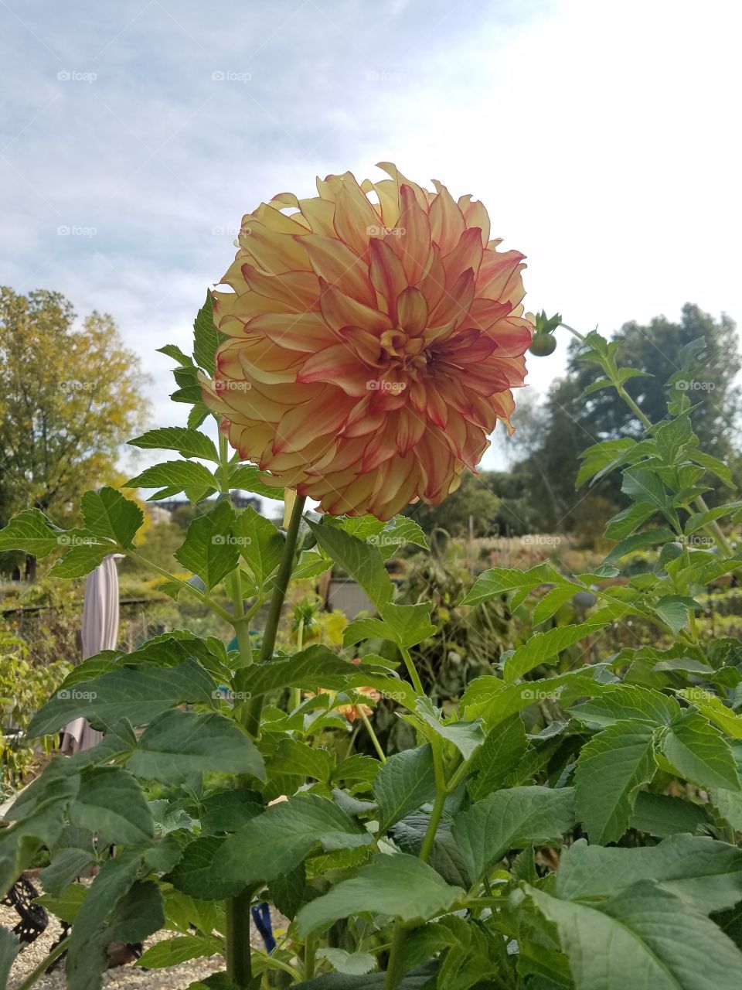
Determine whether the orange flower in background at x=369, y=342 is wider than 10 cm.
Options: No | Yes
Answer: Yes
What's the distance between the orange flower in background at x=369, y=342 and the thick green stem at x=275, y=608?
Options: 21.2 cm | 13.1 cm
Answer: 21.2 cm
